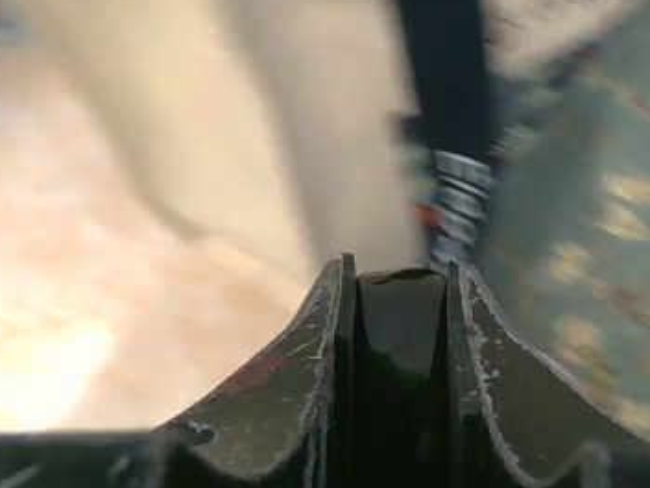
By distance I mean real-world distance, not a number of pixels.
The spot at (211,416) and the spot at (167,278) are 41.1 cm apart.
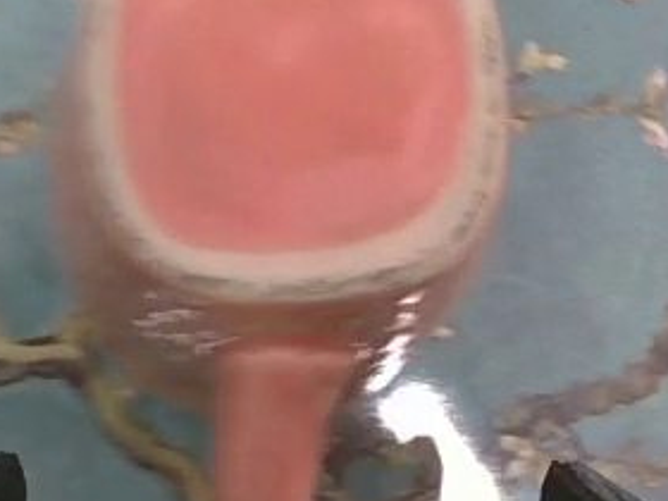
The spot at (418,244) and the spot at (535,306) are 9.4 cm apart.
